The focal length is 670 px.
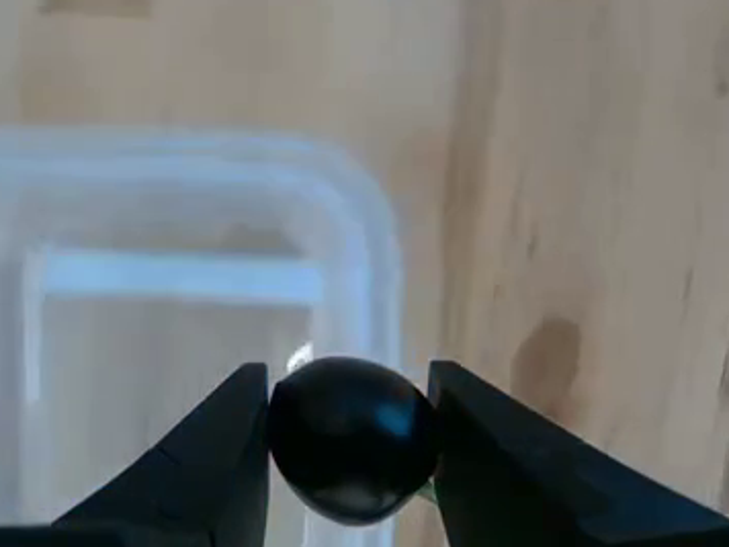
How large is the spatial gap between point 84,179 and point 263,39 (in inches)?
2.33

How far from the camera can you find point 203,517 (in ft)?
0.19

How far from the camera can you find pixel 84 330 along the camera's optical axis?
17.7 centimetres

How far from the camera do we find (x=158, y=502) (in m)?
0.06

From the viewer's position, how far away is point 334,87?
0.17 meters

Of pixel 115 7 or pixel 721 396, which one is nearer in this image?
pixel 115 7

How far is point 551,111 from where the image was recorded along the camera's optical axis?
0.17m

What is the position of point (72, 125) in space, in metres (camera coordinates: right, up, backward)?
(-0.077, 0.039, -0.166)

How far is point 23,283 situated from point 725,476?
0.650 ft

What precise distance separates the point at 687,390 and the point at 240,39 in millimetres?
146

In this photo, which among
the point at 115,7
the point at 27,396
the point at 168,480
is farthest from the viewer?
the point at 27,396

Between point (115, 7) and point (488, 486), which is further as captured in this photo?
point (115, 7)

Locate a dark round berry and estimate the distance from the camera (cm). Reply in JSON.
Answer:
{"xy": [347, 443], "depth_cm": 9.0}

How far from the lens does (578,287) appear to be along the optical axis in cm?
17.7

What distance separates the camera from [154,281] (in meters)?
0.17

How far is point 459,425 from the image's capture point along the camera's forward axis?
3.44 inches

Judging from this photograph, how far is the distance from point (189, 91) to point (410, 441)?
0.11 m

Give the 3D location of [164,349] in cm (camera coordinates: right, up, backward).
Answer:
(-5.6, -2.1, -17.9)
